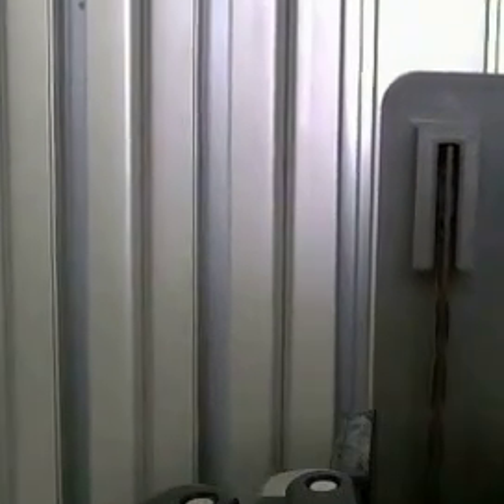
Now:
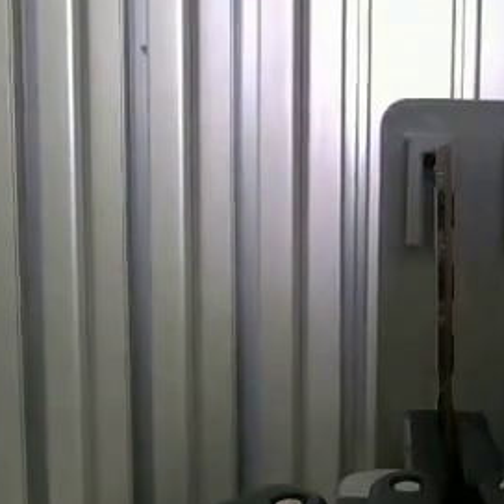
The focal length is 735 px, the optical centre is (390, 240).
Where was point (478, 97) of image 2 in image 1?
out of view
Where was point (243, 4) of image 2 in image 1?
out of view
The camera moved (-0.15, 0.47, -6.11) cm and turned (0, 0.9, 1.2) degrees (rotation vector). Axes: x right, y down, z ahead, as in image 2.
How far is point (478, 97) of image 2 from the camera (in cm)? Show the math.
In image 1: out of view, so can't triangulate
Depth by eye ≈ 26.0 cm
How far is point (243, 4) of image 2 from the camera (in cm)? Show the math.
In image 1: out of view, so can't triangulate
Depth by eye ≈ 25.8 cm
